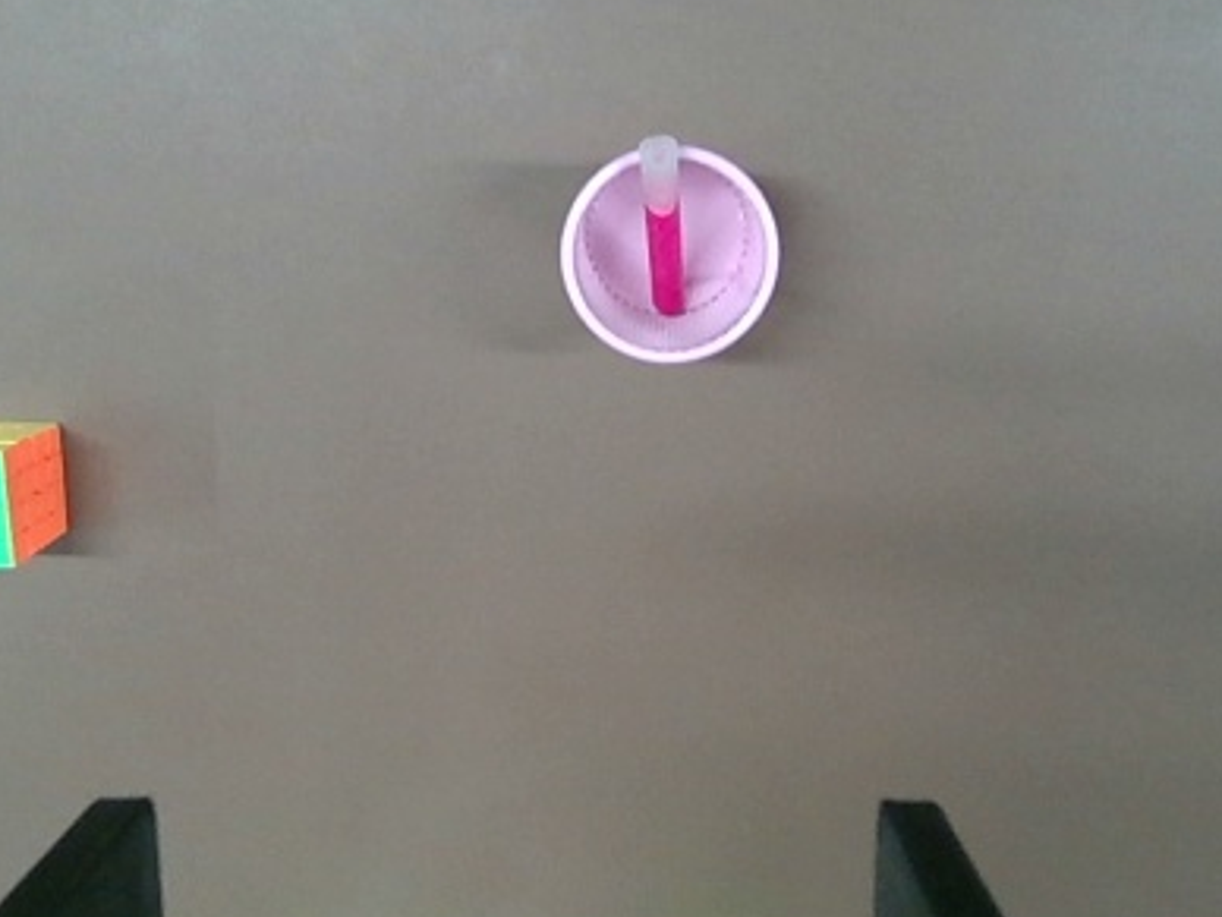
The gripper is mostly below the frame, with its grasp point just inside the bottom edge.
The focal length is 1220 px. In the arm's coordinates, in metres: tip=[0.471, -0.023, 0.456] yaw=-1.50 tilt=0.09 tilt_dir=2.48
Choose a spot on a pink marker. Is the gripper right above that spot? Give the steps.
Pink marker: at (659, 152)
Where the gripper would land: (631, 397)
Gap right in the picture ≈ 0.017 m
Gap up in the picture ≈ 0.115 m
Picture right, in the arm's axes = (cos(yaw), sin(yaw)) = (cos(-1.50), sin(-1.50)) = (0.071, -0.997)
Picture up, in the arm's axes = (-sin(yaw), cos(yaw)) = (0.997, 0.071)
Move = gap right × picture right + gap up × picture up = 0.017 × (0.071, -0.997) + 0.115 × (0.997, 0.071) = (0.116, -0.009) m
New position = tip + move = (0.471, -0.023) + (0.116, -0.009) = (0.587, -0.032) m
Distance to move = √(0.116² + (-0.009)²) = 0.116 m
Lined up (within 0.02 m)? 0.116 ≥ 0.02, so no
